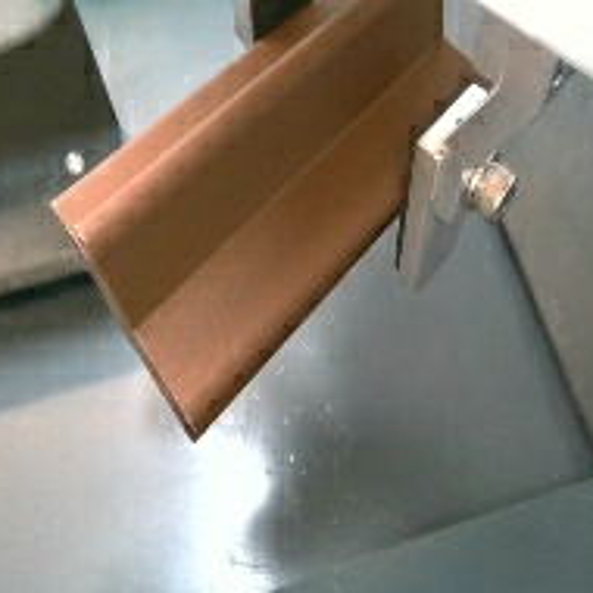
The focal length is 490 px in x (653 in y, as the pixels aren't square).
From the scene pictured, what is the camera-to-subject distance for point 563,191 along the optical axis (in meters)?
0.23

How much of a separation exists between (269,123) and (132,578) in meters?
0.17

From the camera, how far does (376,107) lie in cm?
12.2

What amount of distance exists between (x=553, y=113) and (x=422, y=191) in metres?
0.18

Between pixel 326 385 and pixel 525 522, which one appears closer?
pixel 525 522

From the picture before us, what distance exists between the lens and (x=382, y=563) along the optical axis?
0.19 metres

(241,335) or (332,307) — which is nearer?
(241,335)

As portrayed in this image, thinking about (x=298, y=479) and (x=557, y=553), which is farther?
(x=298, y=479)

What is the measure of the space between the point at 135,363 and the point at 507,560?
17.9cm

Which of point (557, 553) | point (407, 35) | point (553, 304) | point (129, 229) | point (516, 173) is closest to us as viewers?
point (129, 229)

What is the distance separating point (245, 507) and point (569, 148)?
0.661 ft

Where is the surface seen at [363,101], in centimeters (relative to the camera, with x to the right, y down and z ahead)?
(1.7, -3.7, 12.0)

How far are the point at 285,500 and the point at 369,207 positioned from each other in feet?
0.45

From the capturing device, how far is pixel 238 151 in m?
0.10

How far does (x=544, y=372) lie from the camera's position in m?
0.23

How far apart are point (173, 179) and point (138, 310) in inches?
0.83

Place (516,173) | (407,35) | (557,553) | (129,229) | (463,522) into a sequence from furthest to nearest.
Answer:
(516,173)
(463,522)
(557,553)
(407,35)
(129,229)

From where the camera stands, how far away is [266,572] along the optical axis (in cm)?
20.6

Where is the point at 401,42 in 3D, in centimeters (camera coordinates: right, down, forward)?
(2.7, -5.0, 12.3)

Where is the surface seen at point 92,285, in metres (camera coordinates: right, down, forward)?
(-0.109, -0.005, 0.266)

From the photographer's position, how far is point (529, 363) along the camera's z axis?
0.23 meters

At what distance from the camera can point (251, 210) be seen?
0.11m

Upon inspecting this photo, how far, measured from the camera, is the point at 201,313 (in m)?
0.10
